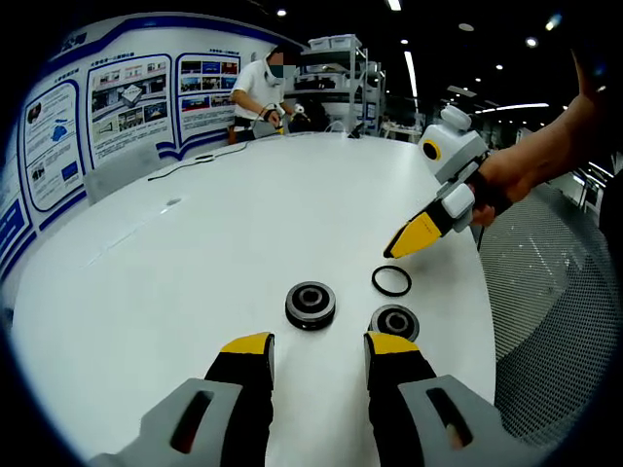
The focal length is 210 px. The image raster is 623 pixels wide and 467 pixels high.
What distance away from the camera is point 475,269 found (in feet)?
0.714

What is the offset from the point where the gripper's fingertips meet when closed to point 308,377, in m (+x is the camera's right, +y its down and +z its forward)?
(-0.009, 0.043, 0.012)

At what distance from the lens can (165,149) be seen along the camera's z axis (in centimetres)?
158.2

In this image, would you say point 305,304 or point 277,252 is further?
point 277,252

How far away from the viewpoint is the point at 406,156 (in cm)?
83.8

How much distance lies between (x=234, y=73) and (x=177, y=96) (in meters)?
0.872

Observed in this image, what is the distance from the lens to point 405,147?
1106 mm

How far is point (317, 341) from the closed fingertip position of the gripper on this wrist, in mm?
46

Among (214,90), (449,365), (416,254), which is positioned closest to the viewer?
(449,365)

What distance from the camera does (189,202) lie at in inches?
15.14

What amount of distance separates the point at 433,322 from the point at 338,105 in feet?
9.282

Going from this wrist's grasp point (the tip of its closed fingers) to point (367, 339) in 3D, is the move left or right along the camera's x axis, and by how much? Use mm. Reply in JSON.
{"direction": "right", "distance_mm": 25}

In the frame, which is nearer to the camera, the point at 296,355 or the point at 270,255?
the point at 296,355

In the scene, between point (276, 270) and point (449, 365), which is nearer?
point (449, 365)

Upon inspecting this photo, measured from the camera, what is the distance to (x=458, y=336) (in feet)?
0.471

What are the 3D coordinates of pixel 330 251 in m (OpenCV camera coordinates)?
(0.018, 0.016, 0.253)

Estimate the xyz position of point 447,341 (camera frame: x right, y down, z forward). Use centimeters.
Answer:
(11.9, 9.3, 14.1)

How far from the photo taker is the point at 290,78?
2057 mm

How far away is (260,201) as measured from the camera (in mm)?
375

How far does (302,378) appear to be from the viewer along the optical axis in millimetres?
126

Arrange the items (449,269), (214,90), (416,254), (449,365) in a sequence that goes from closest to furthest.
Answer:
(449,365), (449,269), (416,254), (214,90)

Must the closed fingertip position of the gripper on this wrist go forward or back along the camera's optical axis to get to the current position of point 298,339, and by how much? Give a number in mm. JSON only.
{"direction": "forward", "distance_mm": 40}

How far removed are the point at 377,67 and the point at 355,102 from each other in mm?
904

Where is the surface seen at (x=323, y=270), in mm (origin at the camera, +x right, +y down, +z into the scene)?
(9, 35, 224)

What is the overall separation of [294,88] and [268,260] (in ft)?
8.827

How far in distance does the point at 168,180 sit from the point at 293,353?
27.87 inches

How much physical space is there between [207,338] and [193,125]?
2462 mm
